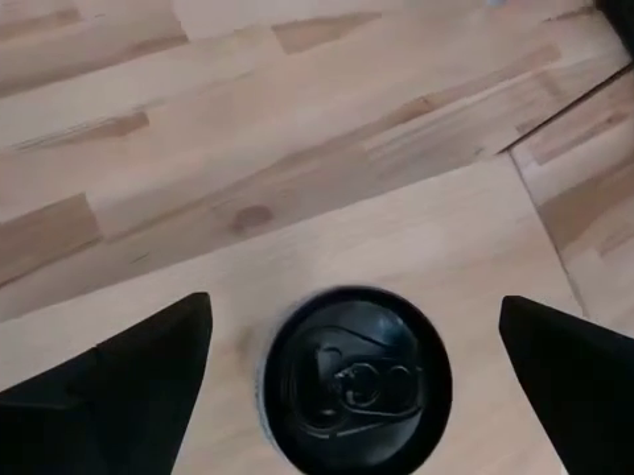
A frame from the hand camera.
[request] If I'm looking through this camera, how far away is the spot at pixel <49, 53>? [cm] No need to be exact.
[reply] The camera is 33 cm from the spot at pixel <49, 53>.
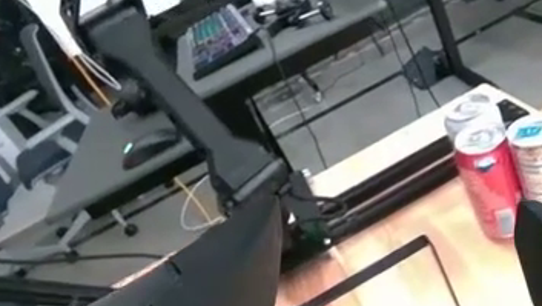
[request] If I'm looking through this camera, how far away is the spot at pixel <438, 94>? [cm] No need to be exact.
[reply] The camera is 262 cm from the spot at pixel <438, 94>.
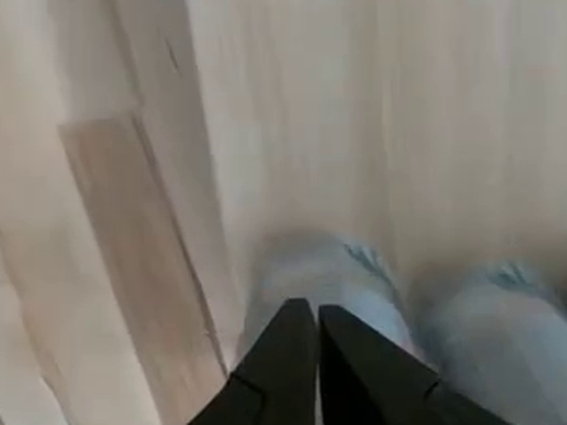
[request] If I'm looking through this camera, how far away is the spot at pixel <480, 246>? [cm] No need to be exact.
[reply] The camera is 23 cm from the spot at pixel <480, 246>.
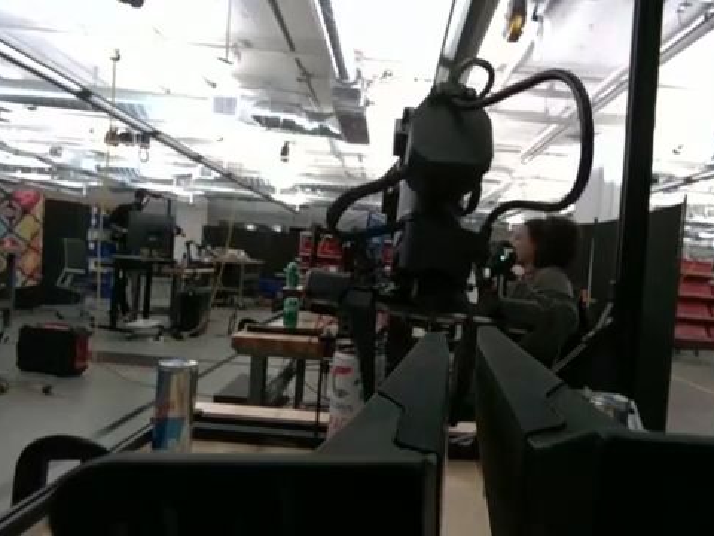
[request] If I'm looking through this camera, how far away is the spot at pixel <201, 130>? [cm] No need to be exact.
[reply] The camera is 549 cm from the spot at pixel <201, 130>.
